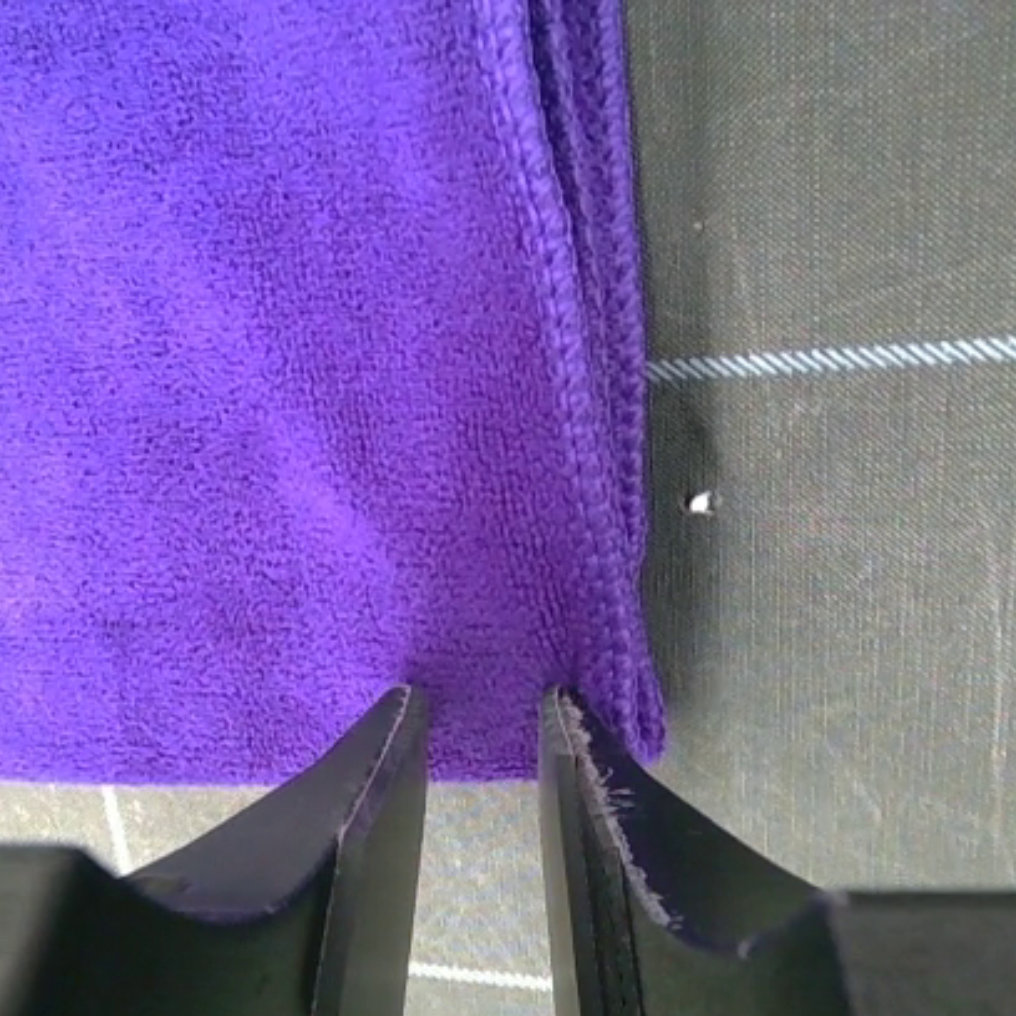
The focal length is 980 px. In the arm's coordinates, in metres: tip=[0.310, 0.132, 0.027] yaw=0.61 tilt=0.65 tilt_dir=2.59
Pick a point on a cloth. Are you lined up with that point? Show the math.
Cloth: at (120, 374)
Where the gripper would land if lowered straight down: (483, 708)
Offset right in the image ≈ -0.057 m
Offset up in the image ≈ 0.050 m
Image right, in the arm's axes = (cos(yaw), sin(yaw)) = (cos(0.61), sin(0.61)) = (0.820, 0.573)
Image up, in the arm's axes = (-sin(yaw), cos(yaw)) = (-0.573, 0.820)
Move = offset right × image right + offset up × image up = -0.057 × (0.820, 0.573) + 0.050 × (-0.573, 0.820) = (-0.075, 0.008) m
Goal = tip + move = (0.310, 0.132) + (-0.075, 0.008) = (0.235, 0.140) m
Distance to move = √((-0.075)² + 0.008²) = 0.075 m
Lined up (within 0.02 m)? 0.075 ≥ 0.02, so no
